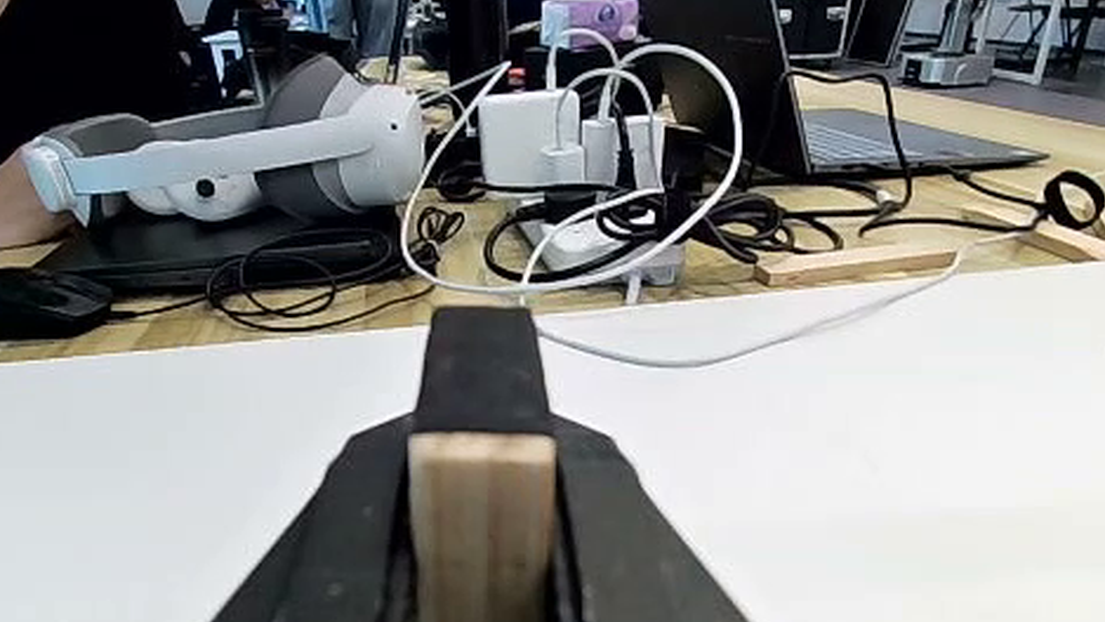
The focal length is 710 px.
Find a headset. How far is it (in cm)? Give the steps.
Position in the image: (333, 147)
Edge pixels: (48, 208), (421, 115)
Apparent span = sqrt((421 - 48)^2 + (208 - 115)^2) = 384 px
Physical span ≈ 29.1 cm
Depth = focal length * physical span / apparent span = 710 * 29.1 / 384 = 53.8 cm
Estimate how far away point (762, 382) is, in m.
0.341
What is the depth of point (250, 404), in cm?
35.1
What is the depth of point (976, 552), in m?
0.237
